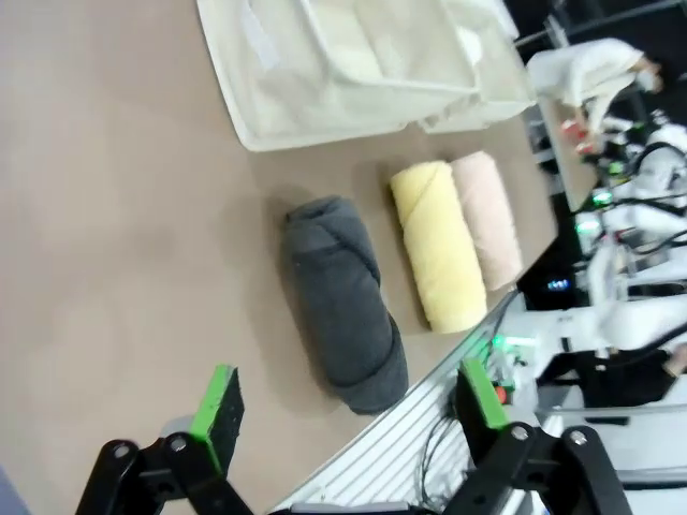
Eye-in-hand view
Depth reading at the surface at [186, 70] (inches)? Roughly is fine. Just the number. Answer: 13
is the camera less than 42in away from the surface at [397, 263] Answer: yes
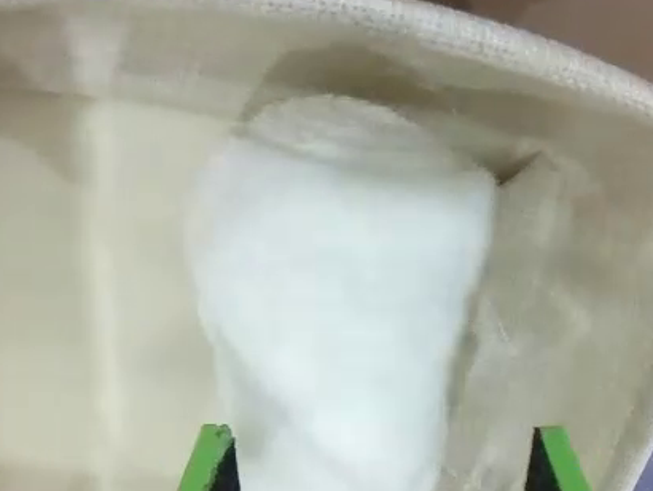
Depth reading at the surface at [572, 74] (inches)? Roughly is fine. Just the number. Answer: 4
is the camera less than 3.3in away from the surface at [427, 424] Answer: no
